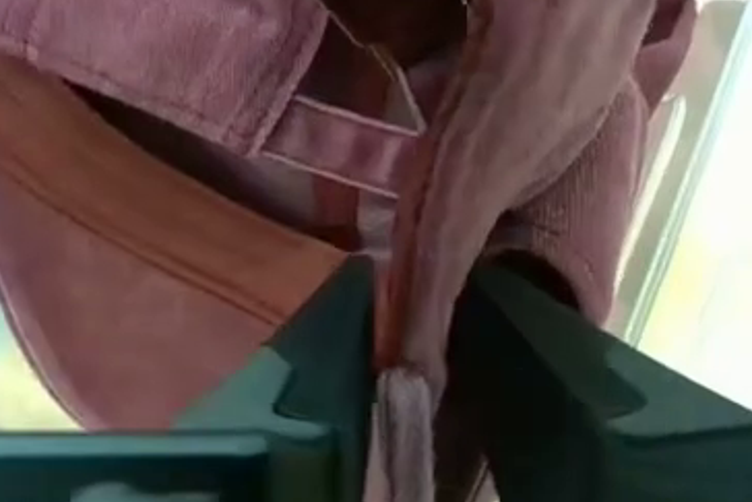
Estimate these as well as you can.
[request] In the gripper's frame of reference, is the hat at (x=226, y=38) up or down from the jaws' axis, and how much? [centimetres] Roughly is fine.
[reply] up by 3cm
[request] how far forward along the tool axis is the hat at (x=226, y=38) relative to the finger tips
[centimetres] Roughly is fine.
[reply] around 4cm
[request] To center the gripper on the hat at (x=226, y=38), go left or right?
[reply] left
